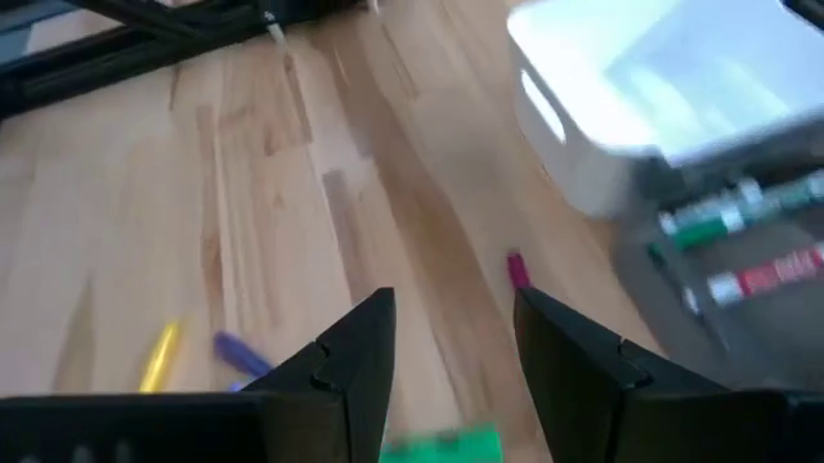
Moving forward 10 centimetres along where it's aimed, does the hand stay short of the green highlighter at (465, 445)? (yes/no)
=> no
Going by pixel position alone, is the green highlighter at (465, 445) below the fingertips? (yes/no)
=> yes
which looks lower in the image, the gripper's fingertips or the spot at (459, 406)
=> the spot at (459, 406)
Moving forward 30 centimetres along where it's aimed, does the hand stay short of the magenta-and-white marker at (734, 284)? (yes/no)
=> no
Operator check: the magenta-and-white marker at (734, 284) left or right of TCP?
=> right
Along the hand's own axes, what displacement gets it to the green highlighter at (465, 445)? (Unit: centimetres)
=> right by 1.3 centimetres, then down by 12.3 centimetres, then forward by 6.6 centimetres
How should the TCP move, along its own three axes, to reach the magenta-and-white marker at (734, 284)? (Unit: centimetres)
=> right by 17.1 centimetres, then down by 5.7 centimetres, then forward by 11.7 centimetres
